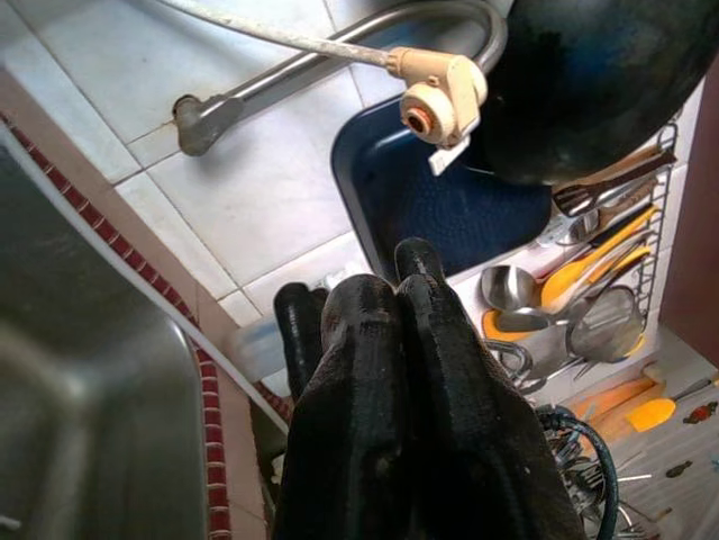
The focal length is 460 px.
Between the surface at x=221, y=439 and the surface at x=49, y=197, the one that comes first in depth is the surface at x=49, y=197.
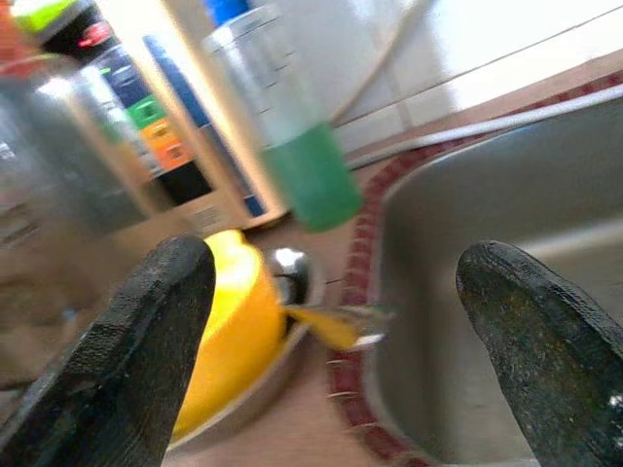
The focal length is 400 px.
Between the surface at x=29, y=207 and the surface at x=195, y=290, the one that comes first in depth is the surface at x=195, y=290.
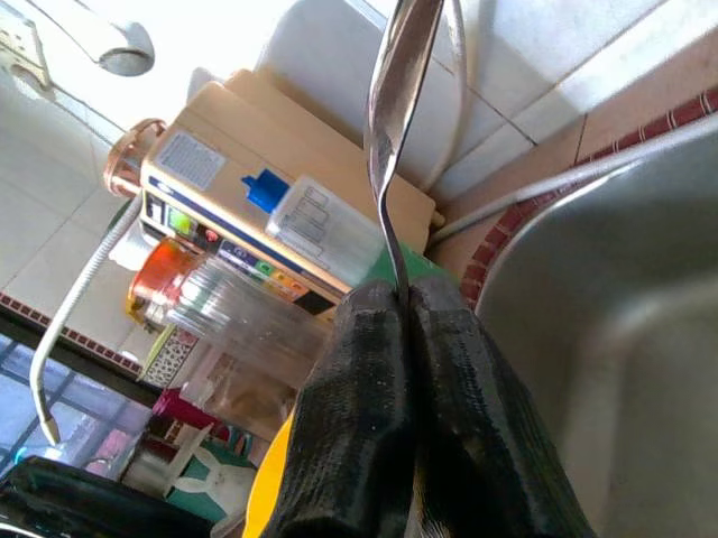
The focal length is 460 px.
Between the surface at x=517, y=77 and the surface at x=81, y=224, the one that comes first in depth is the surface at x=517, y=77.
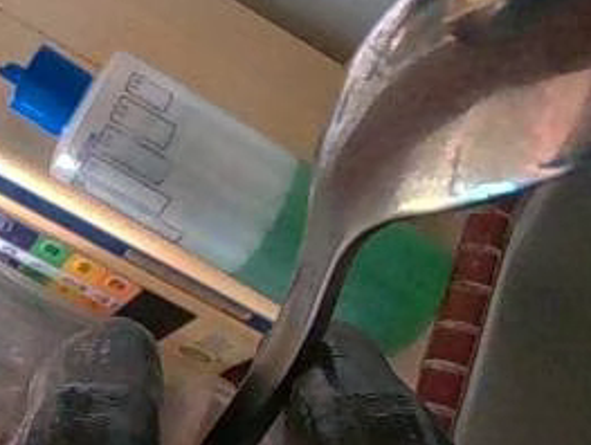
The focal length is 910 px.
Between the surface at x=493, y=77 and the surface at x=57, y=205, the one that comes first in depth is the surface at x=493, y=77.
